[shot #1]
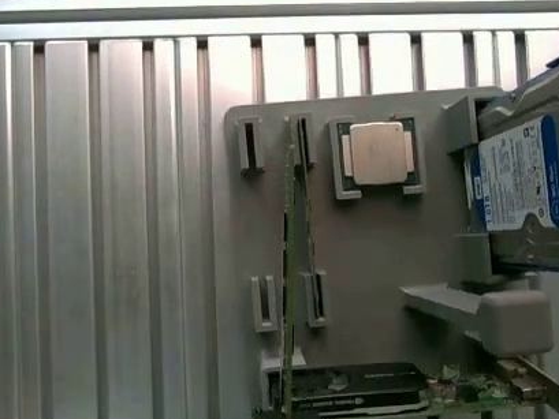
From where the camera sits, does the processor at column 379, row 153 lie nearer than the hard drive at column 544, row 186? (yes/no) No
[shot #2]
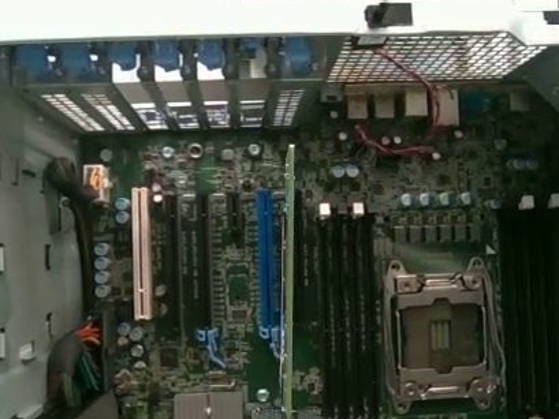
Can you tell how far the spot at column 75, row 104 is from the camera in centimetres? 28.9
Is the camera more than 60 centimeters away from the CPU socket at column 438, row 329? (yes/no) No
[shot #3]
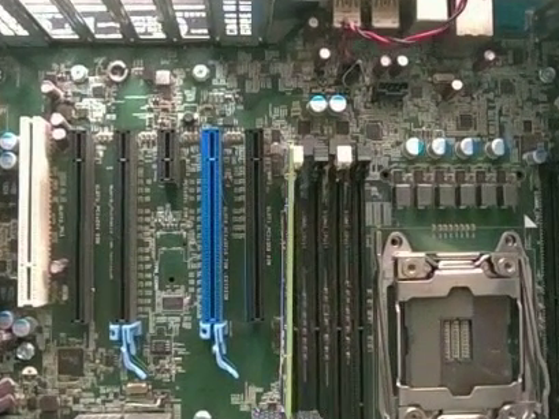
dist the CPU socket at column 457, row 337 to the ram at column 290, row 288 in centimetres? 8.3
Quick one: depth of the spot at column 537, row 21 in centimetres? 27.3
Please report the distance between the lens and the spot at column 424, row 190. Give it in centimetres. 26.0
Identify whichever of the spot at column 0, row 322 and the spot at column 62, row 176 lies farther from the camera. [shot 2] spot at column 62, row 176
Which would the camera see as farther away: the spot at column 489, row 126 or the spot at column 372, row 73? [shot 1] spot at column 372, row 73
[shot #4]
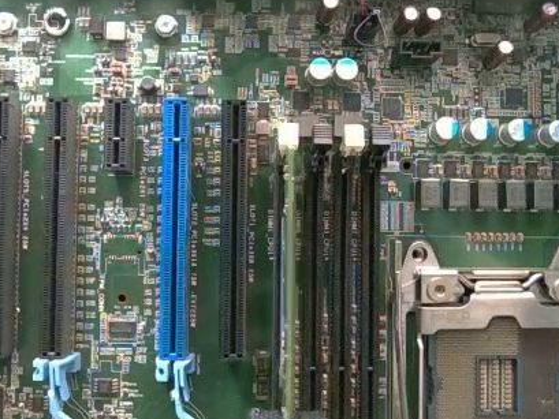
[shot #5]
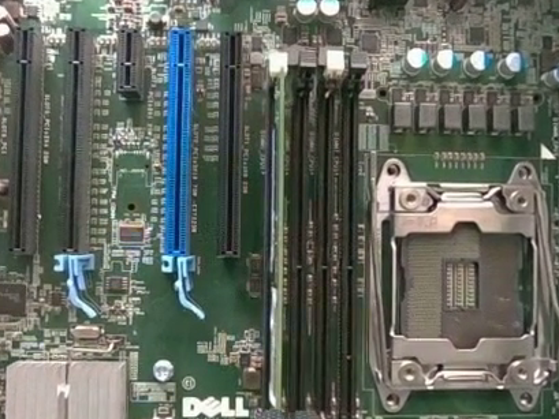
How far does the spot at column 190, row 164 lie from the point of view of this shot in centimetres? 21.7
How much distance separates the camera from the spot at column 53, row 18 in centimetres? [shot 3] 23.4
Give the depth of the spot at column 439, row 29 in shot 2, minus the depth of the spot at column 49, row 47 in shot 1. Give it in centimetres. -16.6
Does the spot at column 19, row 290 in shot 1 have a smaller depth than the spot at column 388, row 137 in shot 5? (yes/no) No
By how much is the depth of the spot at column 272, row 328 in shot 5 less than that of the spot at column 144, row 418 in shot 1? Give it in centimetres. 16.9
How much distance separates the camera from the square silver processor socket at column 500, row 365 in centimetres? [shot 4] 19.5
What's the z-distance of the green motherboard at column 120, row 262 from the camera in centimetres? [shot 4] 19.2
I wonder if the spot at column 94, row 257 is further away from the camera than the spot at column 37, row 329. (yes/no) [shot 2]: Yes
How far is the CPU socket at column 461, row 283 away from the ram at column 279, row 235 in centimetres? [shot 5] 8.0
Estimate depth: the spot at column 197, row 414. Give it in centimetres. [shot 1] 37.6
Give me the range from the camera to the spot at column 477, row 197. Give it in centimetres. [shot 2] 37.4
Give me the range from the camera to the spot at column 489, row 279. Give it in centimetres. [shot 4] 19.6
